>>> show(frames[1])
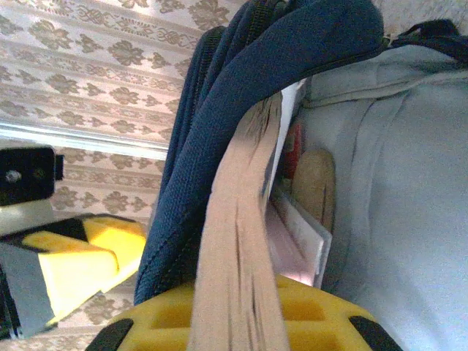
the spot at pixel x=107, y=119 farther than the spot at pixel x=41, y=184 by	0.576 meters
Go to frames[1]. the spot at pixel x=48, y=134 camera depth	0.805 meters
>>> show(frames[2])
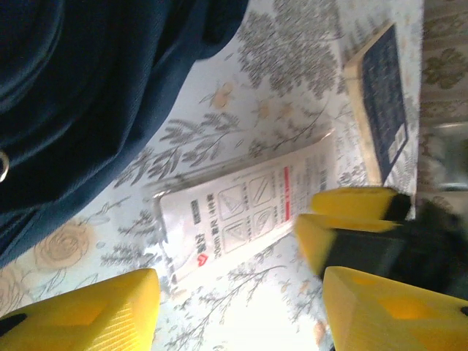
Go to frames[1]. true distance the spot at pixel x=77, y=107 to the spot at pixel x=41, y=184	0.617 meters
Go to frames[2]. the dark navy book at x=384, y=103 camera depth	0.374 meters
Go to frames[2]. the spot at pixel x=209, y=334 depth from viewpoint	0.242 meters
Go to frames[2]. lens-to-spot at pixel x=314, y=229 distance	0.186 meters
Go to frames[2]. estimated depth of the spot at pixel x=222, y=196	0.229 meters
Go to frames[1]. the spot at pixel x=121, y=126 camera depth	0.822 meters
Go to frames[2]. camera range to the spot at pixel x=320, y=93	0.297 meters
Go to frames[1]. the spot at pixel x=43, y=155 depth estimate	0.211 meters
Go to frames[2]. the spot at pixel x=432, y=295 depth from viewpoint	0.070 meters
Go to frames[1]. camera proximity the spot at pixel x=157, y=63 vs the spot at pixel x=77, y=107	the spot at pixel x=157, y=63
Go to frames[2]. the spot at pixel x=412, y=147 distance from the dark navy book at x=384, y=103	0.174 meters
